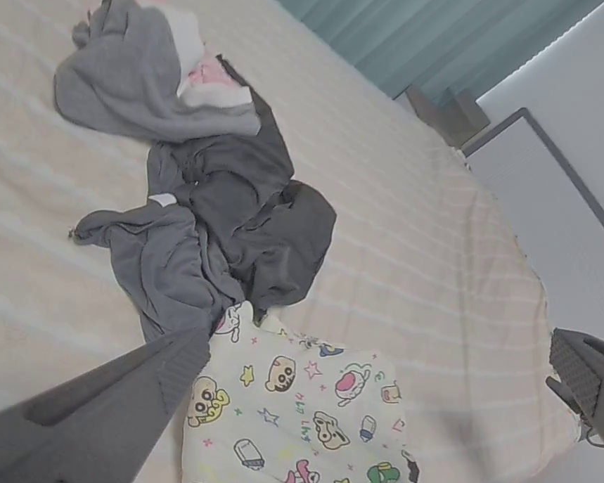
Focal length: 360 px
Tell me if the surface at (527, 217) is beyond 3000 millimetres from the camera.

no

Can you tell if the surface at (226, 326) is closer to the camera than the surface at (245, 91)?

yes

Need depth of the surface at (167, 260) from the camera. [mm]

379 millimetres

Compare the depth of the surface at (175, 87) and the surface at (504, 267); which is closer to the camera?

the surface at (175, 87)

